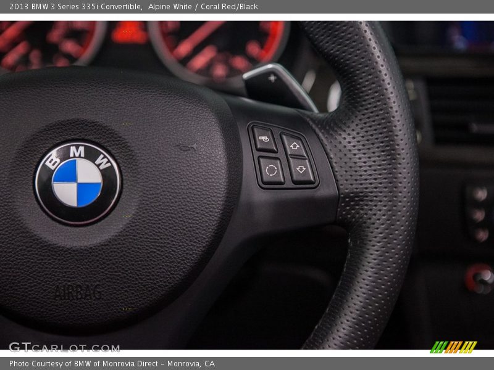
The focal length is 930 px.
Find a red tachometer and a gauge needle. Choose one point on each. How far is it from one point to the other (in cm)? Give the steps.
Red tachometer: at (217, 47), depth ≈ 65.5 cm
Gauge needle: at (196, 39), depth ≈ 65.6 cm
Gap across the image ≈ 1.6 cm
Depth gap = 65.6 - 65.5 = 0.1 cm
Straight-line distance = √(gap across the image² + depth gap²) = √(1.6² + 0.1²) = 1.6 cm
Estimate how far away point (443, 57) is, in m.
0.525
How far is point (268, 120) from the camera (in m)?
0.296
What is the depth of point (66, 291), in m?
0.275
